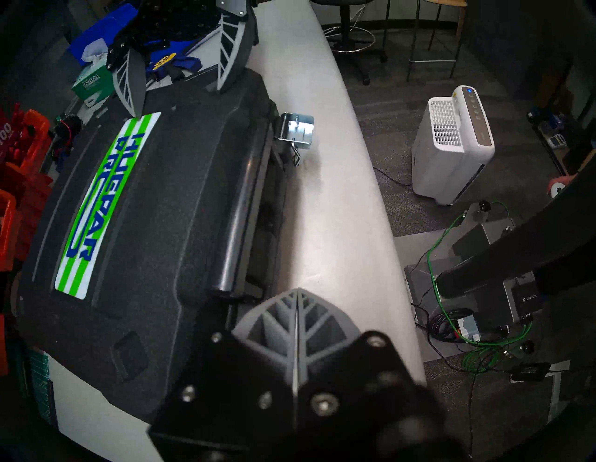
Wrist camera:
The depth of the spot at pixel 440,102 is 92.1 centimetres.
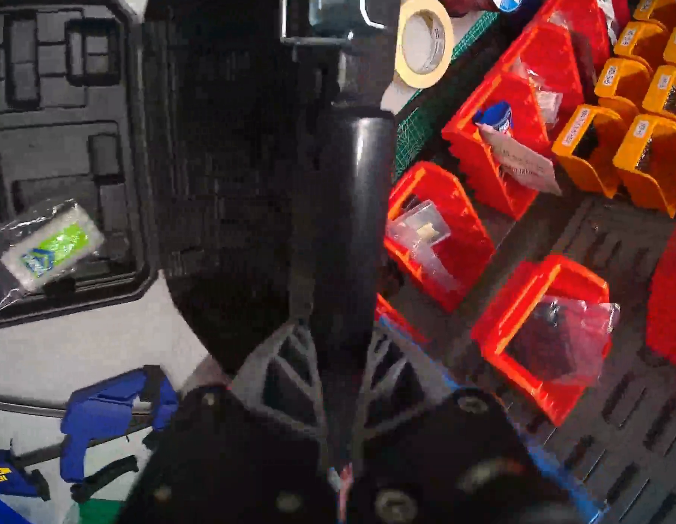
The depth of the spot at pixel 78,18 is 23.7 centimetres.
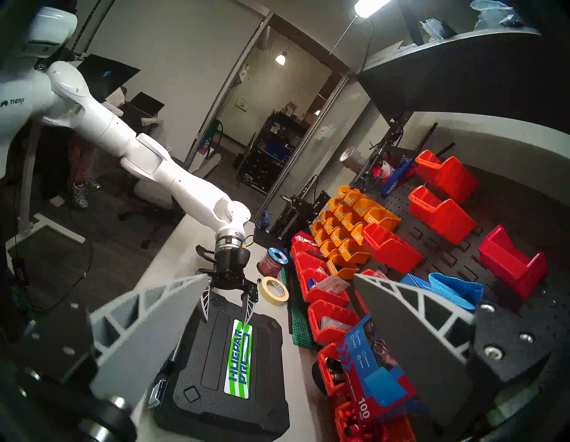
The depth of the spot at pixel 134,203 is 211.4 centimetres.
